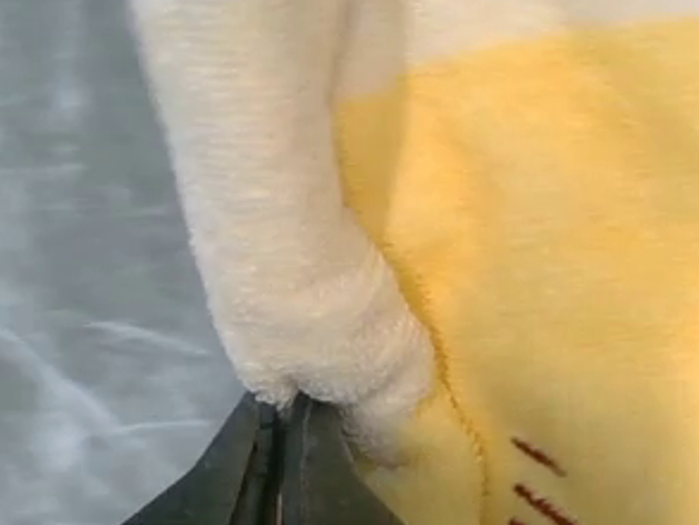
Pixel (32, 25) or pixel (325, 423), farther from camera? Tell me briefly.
Ranking pixel (32, 25) and pixel (325, 423) by depth, the farther comes out as pixel (32, 25).
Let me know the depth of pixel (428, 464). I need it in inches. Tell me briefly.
The estimated depth of pixel (428, 464) from the camera is 5.3 inches.
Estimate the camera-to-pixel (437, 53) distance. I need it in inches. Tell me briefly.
Along the camera's viewing axis, pixel (437, 53) is 5.3 inches out.
